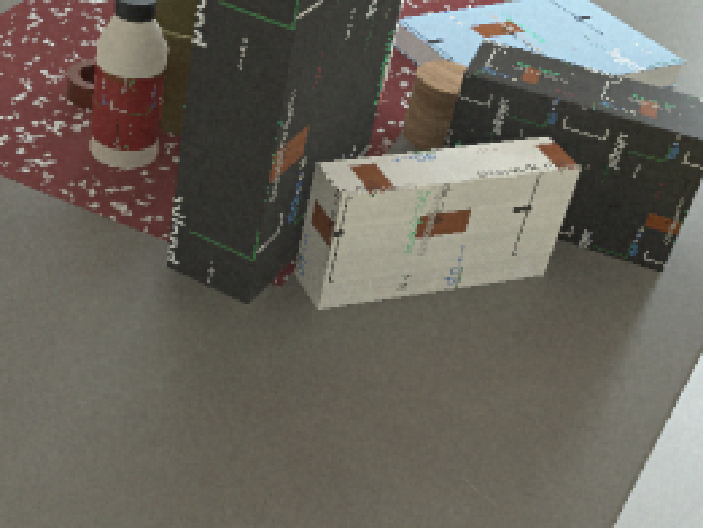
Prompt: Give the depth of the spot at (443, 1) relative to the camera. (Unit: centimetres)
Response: Roughly 120.6 cm.

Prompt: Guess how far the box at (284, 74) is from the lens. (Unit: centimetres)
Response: I'd say 67.5 cm.

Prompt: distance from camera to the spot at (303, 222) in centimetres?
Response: Looks like 80.6 cm.

